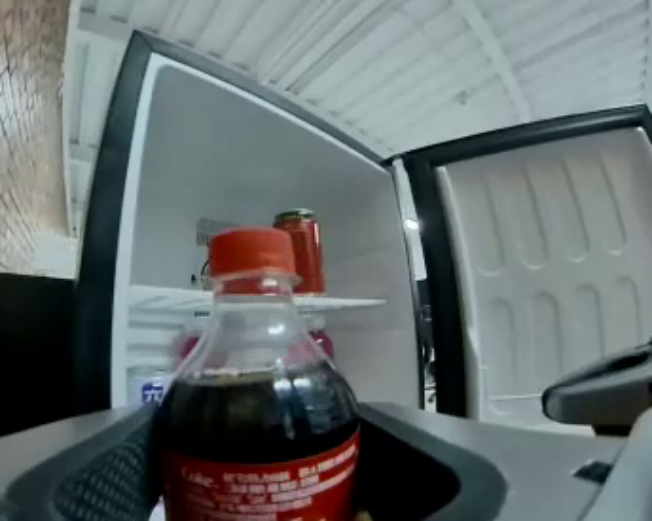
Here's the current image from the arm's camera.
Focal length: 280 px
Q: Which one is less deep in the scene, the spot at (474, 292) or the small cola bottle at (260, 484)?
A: That's the small cola bottle at (260, 484).
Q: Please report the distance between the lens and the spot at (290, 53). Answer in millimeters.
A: The depth is 1765 mm.
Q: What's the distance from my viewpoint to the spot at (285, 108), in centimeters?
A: Its depth is about 29.2 cm.
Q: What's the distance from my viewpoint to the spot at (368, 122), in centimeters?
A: That's 272.0 cm.
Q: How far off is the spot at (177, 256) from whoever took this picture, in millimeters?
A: It's roughly 360 mm from the lens.
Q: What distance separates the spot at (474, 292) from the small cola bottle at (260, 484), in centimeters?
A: approx 37.5 cm
